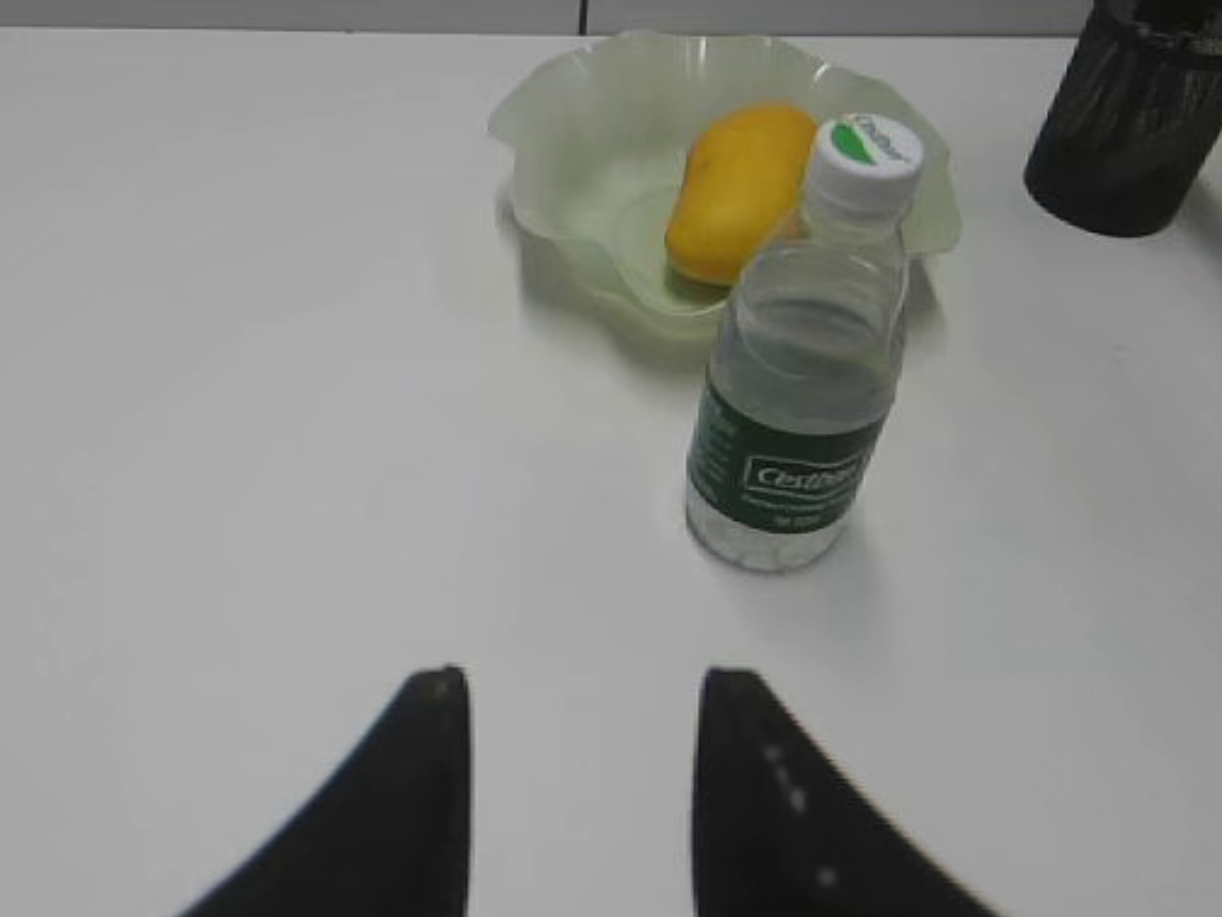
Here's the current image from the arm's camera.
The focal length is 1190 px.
**Suppose a leash fixed at the camera lets a toy go as far as the bottle at 811,340 at most. Could the toy get to the mango?**
no

**If a depth cutoff kept only the closer of the bottle at 811,340 and the mango, would the bottle at 811,340 be kept?**
yes

